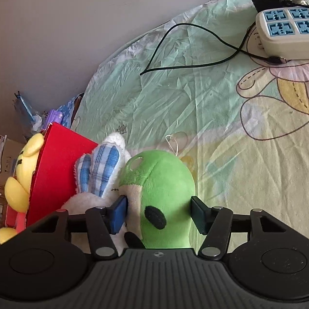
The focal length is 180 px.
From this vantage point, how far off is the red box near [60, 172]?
That's 19.9cm.
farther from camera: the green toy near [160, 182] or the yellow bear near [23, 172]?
That's the yellow bear.
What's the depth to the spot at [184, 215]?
It's 11.4cm away.
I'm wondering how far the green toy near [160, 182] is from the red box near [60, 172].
About 14.6cm.
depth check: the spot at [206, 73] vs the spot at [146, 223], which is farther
The spot at [206, 73].
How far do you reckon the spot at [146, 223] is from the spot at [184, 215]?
Around 2.5cm, point to point.
